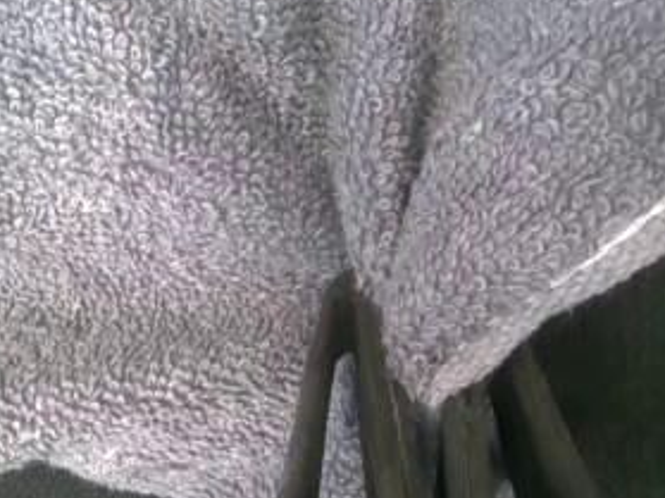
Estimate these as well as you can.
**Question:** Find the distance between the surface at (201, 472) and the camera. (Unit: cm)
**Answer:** It's about 12.7 centimeters away.

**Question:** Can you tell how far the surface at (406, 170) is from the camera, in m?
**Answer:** I'd say 0.112 meters.

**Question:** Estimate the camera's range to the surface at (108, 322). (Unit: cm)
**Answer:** The surface at (108, 322) sits about 12.6 centimeters away.

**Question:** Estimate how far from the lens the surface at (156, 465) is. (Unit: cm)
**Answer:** I'd say 12.8 centimeters.

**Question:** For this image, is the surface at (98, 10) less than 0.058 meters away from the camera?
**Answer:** No.

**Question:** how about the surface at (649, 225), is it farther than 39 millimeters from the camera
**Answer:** Yes.

